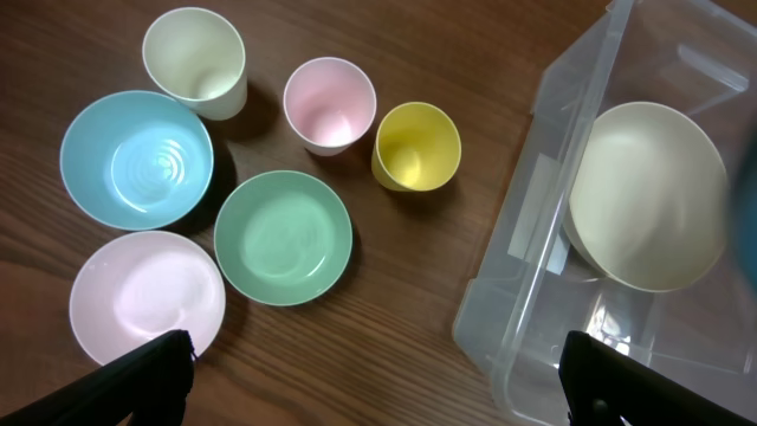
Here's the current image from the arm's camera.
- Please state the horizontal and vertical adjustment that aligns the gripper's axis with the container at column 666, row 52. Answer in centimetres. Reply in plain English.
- The in-plane displacement from the gripper axis to the container at column 666, row 52 amounts to 29 centimetres right and 5 centimetres up.
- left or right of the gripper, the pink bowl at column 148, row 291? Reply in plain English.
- In the photo, the pink bowl at column 148, row 291 is found to the left of the gripper.
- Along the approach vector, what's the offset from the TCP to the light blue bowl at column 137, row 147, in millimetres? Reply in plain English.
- Along the gripper's pointing direction, the light blue bowl at column 137, row 147 lies ahead of the fingertips by 280 millimetres.
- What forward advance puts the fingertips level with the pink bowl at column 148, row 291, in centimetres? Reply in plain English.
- The gripper's remaining advance to be level with the pink bowl at column 148, row 291 is 21 centimetres.
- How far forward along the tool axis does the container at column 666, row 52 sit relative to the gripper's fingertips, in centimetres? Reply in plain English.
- For the fingertips to be even with the container at column 666, row 52, the arm must advance 34 centimetres.
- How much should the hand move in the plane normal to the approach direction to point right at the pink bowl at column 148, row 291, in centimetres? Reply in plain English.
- The alignment correction needed for the pink bowl at column 148, row 291 in the tool frame is 21 centimetres left and 15 centimetres down.
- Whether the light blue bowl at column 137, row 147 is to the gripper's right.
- no
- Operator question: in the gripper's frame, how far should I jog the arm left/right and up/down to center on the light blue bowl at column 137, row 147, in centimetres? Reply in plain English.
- The sideways and vertical offset from the gripper's axis to the light blue bowl at column 137, row 147 is 23 centimetres left and 3 centimetres down.
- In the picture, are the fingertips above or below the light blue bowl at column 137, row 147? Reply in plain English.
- In the picture, the fingertips are below the light blue bowl at column 137, row 147.
